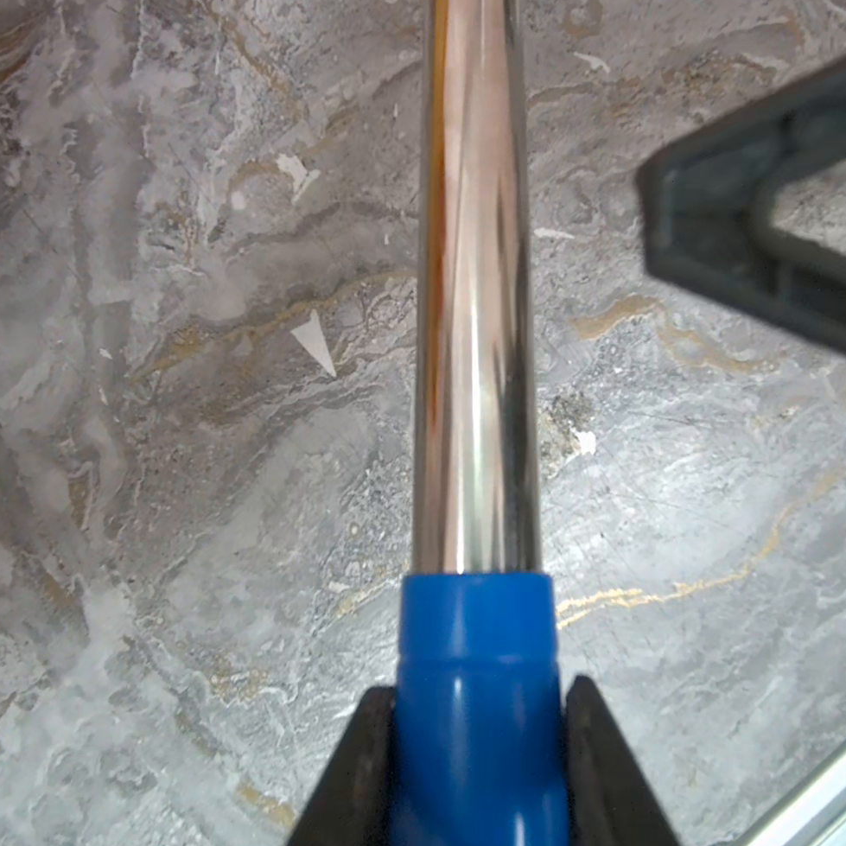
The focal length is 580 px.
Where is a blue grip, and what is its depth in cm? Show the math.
Pixel: (478, 811)
Edge pixels: (395, 727), (562, 727)
Size in the image = 562 - 395 = 167 px
Real size ≈ 2.1 cm
Depth = focal length × real size / size in the image = 580 × 2.1 / 167 = 7.3 cm
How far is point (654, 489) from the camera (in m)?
0.199
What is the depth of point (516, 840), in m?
0.063
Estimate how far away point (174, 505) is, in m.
0.178
